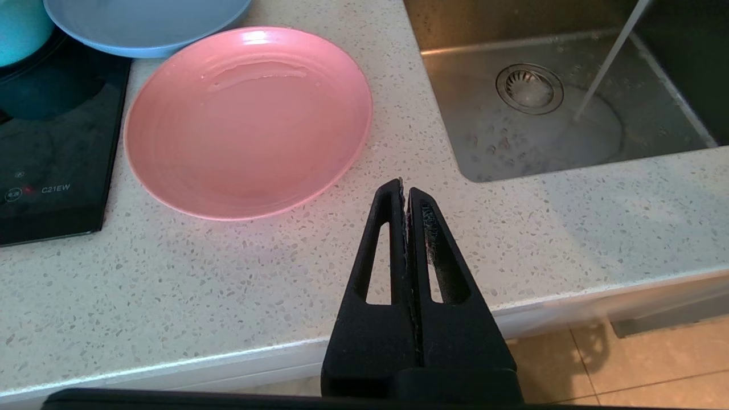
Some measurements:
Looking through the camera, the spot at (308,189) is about 0.286 metres away.
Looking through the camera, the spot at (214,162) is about 0.320 metres away.
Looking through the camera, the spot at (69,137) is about 0.323 metres away.
